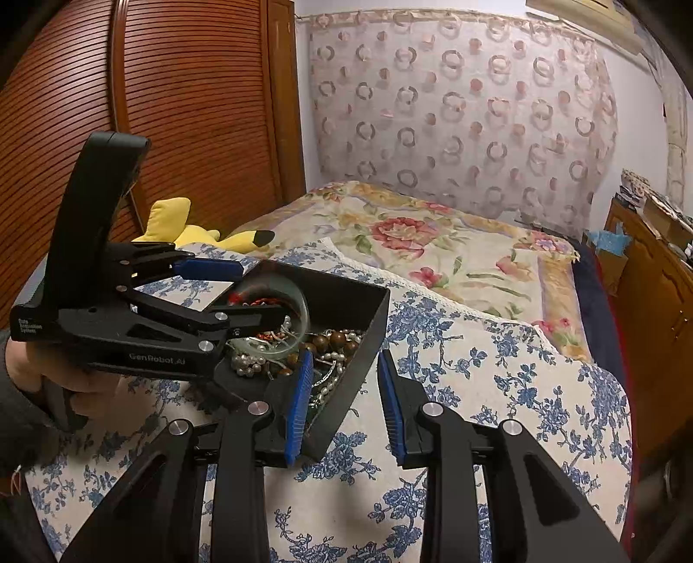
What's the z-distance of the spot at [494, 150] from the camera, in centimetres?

140.2 centimetres

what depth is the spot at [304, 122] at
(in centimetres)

183.7 centimetres

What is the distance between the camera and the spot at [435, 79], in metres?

1.287 metres

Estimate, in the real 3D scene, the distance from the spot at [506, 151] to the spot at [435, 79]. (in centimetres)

67.5 centimetres

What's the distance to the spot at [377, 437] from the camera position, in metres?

0.167 metres

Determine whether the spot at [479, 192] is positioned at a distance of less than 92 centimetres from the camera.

no

